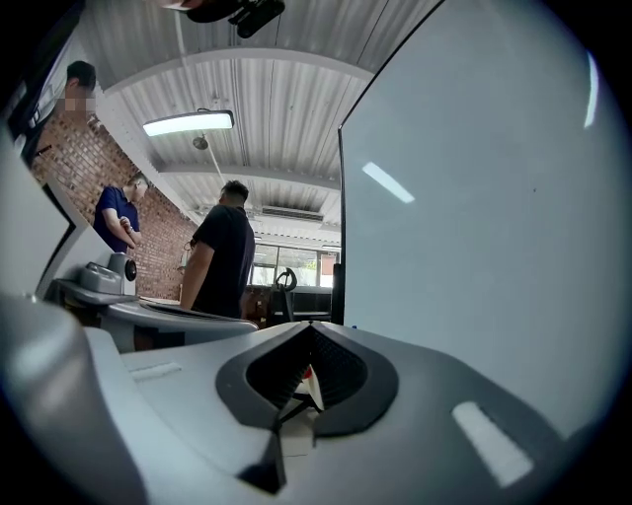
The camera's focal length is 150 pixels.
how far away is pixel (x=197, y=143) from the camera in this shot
1235 millimetres
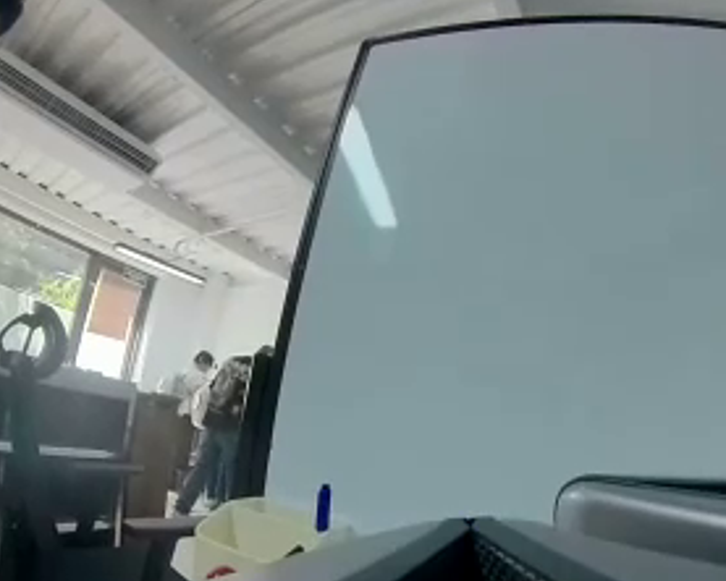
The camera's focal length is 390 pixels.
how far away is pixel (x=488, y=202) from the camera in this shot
438 millimetres
